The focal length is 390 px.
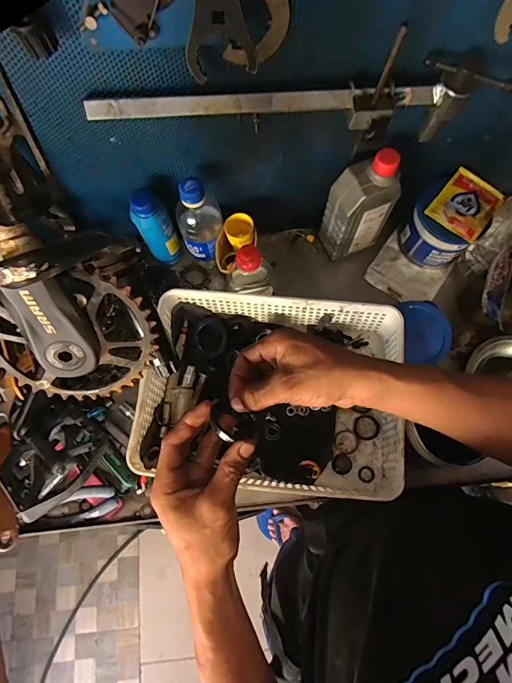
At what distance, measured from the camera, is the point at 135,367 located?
0.357 meters

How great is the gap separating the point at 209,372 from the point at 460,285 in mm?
423

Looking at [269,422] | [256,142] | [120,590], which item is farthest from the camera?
[120,590]

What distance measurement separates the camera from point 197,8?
1.059ft

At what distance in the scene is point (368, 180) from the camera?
497 millimetres

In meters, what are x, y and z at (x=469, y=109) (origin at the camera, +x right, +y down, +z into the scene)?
(0.257, -0.278, 0.473)

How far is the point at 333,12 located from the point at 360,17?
0.027 m

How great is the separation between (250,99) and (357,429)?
422 mm

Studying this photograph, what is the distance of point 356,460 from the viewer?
1.741 feet

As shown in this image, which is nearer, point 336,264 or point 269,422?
point 269,422

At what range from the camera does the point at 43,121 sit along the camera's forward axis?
0.429 metres

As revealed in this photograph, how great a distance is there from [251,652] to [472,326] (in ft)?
1.710

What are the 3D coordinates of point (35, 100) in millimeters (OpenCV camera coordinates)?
(-225, -245, 405)

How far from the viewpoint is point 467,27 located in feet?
1.292

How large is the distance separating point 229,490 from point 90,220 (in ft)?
1.484

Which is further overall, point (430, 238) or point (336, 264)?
point (336, 264)

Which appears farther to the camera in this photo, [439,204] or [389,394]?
[439,204]

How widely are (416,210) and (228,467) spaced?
0.446 meters

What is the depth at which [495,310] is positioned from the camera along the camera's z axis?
0.492 metres

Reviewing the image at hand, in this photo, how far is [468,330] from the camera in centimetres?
60.4

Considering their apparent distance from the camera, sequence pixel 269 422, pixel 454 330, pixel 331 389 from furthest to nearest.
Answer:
pixel 454 330, pixel 269 422, pixel 331 389

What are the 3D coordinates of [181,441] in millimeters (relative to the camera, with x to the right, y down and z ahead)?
(-68, 91, 354)

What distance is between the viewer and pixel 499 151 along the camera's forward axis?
0.548m
